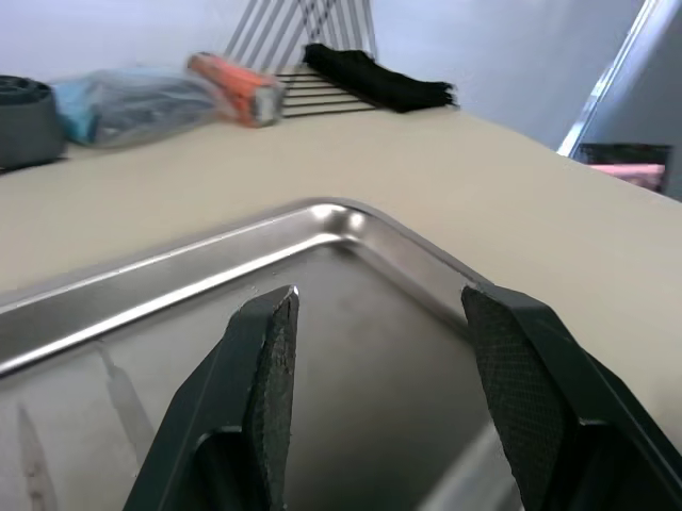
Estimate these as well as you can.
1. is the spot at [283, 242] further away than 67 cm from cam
No.
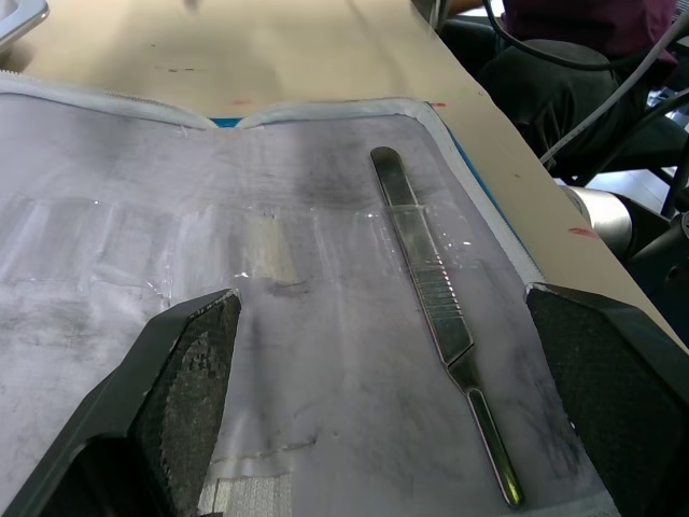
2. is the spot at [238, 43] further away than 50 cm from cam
No.
